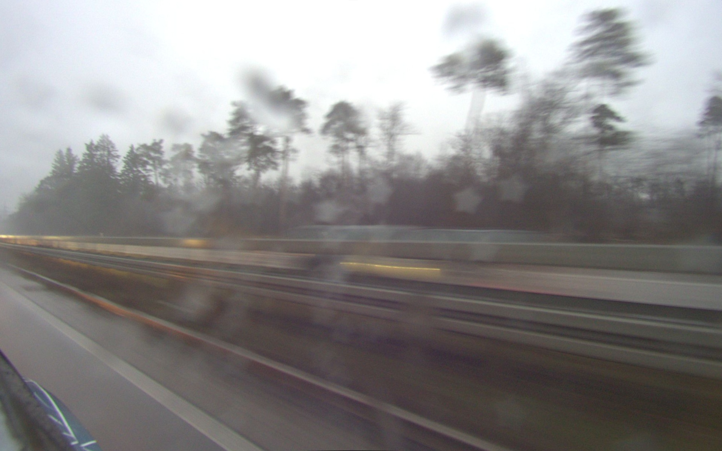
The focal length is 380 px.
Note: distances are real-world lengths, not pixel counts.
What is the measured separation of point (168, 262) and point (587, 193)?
25.7 metres

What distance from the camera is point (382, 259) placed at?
424 cm

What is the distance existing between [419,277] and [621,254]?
488cm

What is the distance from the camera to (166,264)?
7957 mm

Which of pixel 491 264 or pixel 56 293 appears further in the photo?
pixel 56 293

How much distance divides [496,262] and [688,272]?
130cm

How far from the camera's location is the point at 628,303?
3241 mm

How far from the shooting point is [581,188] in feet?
82.4

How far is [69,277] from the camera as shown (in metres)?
10.2

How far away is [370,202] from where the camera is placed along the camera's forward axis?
4.68 meters

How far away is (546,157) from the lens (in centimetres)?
2861

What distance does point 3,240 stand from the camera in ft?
93.9

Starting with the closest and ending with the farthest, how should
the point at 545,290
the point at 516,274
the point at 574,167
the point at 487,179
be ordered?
the point at 516,274 → the point at 545,290 → the point at 574,167 → the point at 487,179

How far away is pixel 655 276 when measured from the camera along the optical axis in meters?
2.63

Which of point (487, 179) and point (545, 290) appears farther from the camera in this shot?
point (487, 179)

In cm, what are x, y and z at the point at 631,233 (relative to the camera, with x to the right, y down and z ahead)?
(206, 7, 280)

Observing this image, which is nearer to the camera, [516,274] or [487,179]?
[516,274]

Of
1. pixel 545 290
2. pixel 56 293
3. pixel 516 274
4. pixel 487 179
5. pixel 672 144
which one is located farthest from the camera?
pixel 487 179

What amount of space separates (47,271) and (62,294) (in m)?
4.66

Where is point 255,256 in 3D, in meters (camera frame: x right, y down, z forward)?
(-1.63, 0.50, 6.08)

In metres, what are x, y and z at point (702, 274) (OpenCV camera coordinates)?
(2.30, 0.32, 2.49)

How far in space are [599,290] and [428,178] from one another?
98.4 feet

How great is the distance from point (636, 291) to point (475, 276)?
127 centimetres
